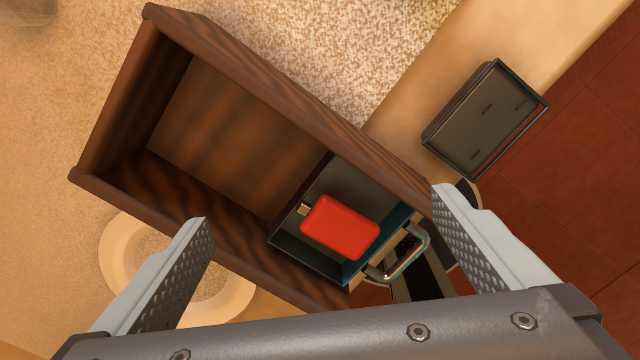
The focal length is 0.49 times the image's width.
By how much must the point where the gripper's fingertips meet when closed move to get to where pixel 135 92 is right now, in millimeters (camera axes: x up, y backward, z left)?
(105, -155, 180)

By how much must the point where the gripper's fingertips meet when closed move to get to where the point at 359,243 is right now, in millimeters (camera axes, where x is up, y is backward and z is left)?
(-61, -248, -50)

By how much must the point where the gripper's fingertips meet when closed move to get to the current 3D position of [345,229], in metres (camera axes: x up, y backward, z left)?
(-0.042, -0.240, -0.032)

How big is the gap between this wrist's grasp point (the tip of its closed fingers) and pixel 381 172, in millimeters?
184

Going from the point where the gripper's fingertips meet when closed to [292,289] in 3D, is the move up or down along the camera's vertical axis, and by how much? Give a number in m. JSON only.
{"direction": "down", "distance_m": 0.115}

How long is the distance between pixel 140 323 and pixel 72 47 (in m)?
0.459

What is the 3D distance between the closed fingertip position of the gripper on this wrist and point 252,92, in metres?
0.184

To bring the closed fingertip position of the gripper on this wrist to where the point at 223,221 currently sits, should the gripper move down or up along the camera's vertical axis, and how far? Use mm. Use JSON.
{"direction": "down", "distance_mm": 36}

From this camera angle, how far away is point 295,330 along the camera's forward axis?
71 millimetres

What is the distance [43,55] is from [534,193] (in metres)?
1.666

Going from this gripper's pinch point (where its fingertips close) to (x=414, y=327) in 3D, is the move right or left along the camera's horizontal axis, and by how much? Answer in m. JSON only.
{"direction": "right", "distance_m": 0.020}

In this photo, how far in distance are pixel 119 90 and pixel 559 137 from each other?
156.3 centimetres

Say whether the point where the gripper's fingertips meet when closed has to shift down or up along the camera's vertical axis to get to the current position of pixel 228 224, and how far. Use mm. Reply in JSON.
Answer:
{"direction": "down", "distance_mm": 40}

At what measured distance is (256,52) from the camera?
41.6cm

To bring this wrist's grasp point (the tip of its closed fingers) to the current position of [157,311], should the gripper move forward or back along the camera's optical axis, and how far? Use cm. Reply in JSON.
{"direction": "back", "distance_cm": 5.0}

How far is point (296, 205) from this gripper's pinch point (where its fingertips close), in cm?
25.0

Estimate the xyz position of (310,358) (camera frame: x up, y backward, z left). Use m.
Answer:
(-0.035, -0.064, 0.002)

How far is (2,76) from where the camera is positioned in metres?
0.431

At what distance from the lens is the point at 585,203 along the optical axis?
145.3cm

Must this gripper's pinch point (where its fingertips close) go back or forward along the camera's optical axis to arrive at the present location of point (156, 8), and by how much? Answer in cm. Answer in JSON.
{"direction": "forward", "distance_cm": 11.6}
